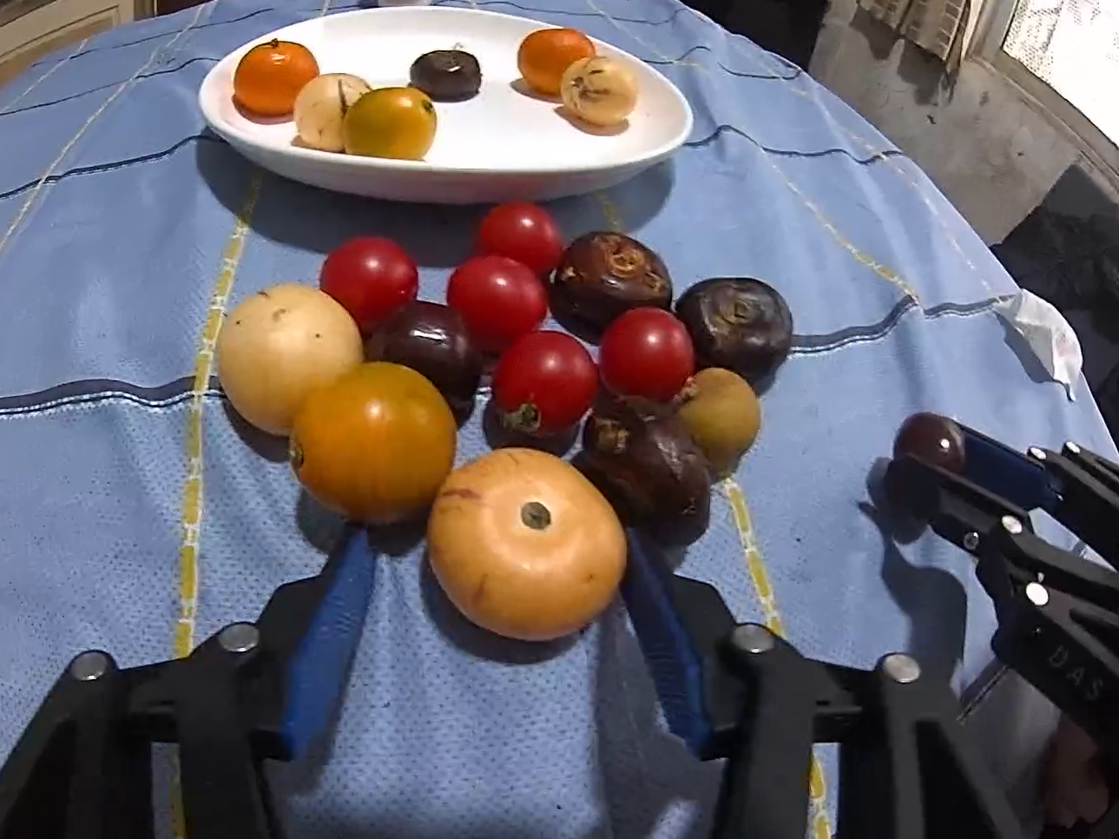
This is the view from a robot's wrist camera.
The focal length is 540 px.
Looking at the image, the large tan-orange round fruit seen at column 528, row 545 is positioned relative to the white plate seen at column 499, row 146 in this vertical direction: down.
the depth move for the large tan-orange round fruit seen at column 528, row 545 to reach the white plate seen at column 499, row 146, relative to the camera, is farther
